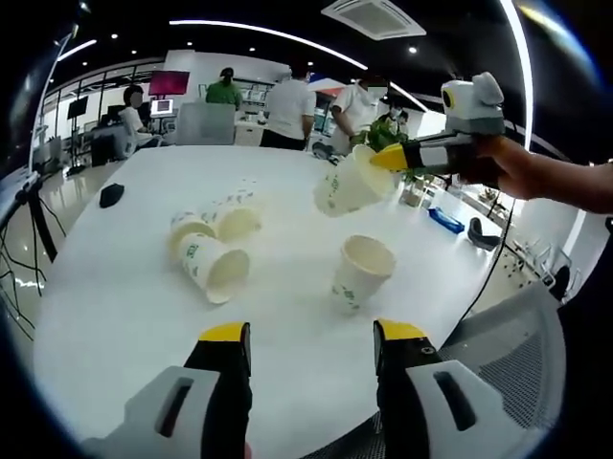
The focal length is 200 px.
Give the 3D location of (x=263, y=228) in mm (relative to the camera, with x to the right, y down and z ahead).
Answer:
(-97, -3, 395)

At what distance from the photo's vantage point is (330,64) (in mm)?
3544

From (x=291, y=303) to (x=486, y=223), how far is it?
1559 millimetres

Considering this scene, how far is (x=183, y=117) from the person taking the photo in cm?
110.6

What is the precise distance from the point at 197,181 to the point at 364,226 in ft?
1.603

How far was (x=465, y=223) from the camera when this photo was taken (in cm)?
85.0

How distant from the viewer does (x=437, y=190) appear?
1.383m

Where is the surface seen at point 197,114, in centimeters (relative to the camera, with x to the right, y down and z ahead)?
(-86.9, -87.3, 116.0)

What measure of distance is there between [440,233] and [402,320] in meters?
0.480

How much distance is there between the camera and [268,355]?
190mm

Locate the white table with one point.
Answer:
(115,316)

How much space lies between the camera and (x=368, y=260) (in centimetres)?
26.0

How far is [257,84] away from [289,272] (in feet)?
15.028

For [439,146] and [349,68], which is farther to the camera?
[349,68]

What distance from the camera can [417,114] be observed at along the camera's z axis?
410.6 centimetres

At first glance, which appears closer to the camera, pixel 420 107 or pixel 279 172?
pixel 279 172

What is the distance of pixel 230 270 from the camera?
226 mm

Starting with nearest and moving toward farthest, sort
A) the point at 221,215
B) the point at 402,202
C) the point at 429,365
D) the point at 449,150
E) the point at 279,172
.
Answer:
the point at 429,365, the point at 449,150, the point at 221,215, the point at 279,172, the point at 402,202
